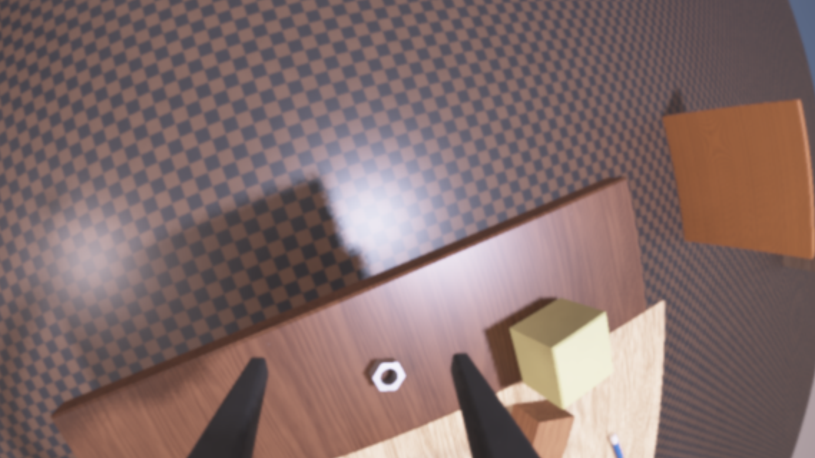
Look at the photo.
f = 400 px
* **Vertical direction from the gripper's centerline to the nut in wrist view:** down
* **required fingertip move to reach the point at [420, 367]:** right 4.3 cm; down 10.3 cm; forward 10.2 cm
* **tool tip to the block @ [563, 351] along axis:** 7.6 cm
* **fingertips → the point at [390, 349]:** 13.7 cm
